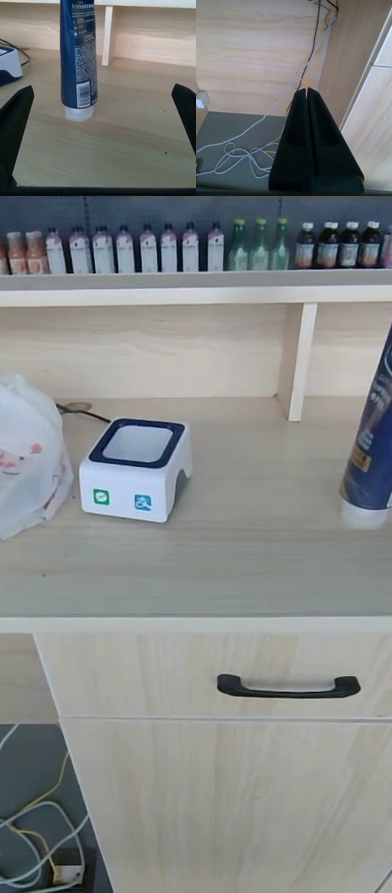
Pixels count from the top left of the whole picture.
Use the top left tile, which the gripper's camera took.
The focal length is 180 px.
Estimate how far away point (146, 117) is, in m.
0.294
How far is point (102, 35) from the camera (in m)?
0.568
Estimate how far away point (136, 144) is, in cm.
23.8
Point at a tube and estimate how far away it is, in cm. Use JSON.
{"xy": [78, 60], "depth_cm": 22.2}
